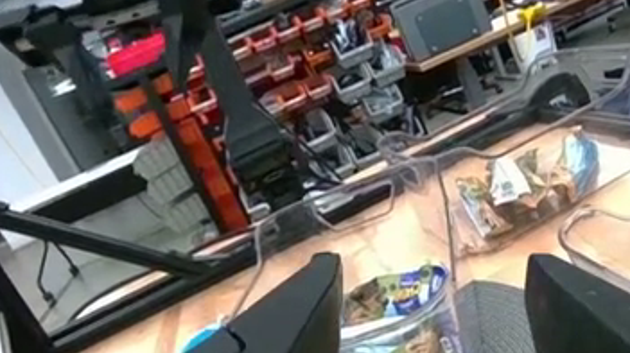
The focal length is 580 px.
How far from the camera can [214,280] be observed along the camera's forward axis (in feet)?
2.520

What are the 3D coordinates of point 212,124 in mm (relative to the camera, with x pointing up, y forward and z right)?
(230, 2618, -441)

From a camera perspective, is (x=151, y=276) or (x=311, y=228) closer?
(x=311, y=228)

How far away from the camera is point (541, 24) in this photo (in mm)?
2404

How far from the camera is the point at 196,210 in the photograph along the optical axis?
9.295 feet

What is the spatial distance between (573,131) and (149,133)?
2441mm

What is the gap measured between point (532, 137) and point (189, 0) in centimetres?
48.2

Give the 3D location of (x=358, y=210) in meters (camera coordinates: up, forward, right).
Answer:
(-0.046, 0.779, 0.060)

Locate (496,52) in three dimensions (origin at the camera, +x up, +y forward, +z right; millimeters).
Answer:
(557, 2528, 818)

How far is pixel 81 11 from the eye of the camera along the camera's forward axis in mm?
464

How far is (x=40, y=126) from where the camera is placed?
513.0cm

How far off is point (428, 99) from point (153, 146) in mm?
1294

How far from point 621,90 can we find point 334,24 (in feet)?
5.990

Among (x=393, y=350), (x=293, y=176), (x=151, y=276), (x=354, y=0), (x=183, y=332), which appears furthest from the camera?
(x=354, y=0)

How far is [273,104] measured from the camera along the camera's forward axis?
93.33 inches

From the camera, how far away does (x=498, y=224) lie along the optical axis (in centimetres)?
52.0

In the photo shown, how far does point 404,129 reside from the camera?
7.976 feet

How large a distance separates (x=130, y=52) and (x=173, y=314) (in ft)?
6.974

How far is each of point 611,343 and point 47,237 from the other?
2.451ft

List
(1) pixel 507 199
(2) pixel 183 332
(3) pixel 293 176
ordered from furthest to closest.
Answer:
(3) pixel 293 176 > (2) pixel 183 332 > (1) pixel 507 199

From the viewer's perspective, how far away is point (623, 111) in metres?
0.586

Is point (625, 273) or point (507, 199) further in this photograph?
point (507, 199)

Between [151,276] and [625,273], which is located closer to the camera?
[625,273]
